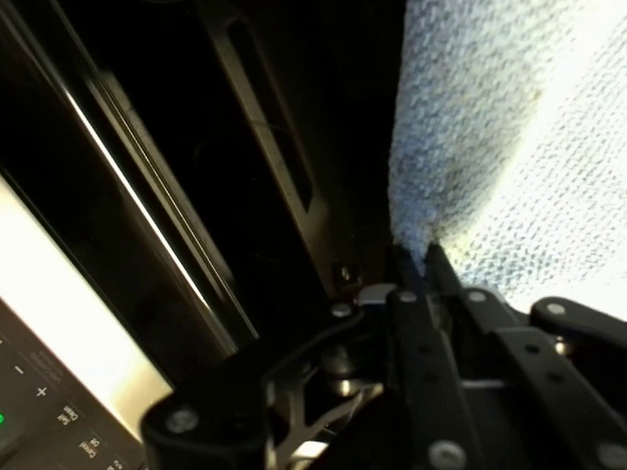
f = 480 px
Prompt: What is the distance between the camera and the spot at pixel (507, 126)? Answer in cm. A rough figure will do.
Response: 16

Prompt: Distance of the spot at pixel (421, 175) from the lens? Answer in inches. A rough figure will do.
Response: 6

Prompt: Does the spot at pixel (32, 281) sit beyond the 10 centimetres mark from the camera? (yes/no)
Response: yes

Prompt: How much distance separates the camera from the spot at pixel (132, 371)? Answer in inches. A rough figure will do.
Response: 14

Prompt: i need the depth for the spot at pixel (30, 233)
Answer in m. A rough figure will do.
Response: 0.31

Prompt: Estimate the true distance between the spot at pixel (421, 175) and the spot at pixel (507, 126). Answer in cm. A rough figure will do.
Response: 3

